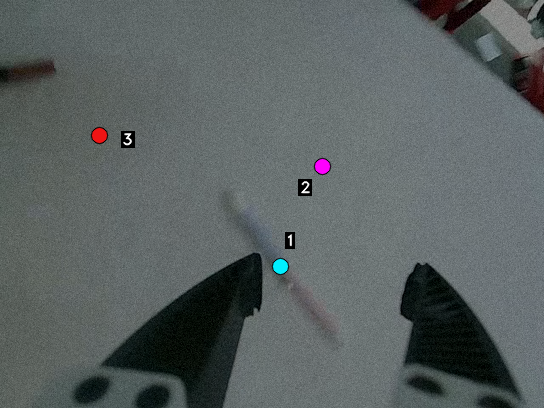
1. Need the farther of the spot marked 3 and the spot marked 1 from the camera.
The spot marked 1.
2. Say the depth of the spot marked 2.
0.318 m.
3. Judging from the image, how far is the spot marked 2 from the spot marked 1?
0.090 m.
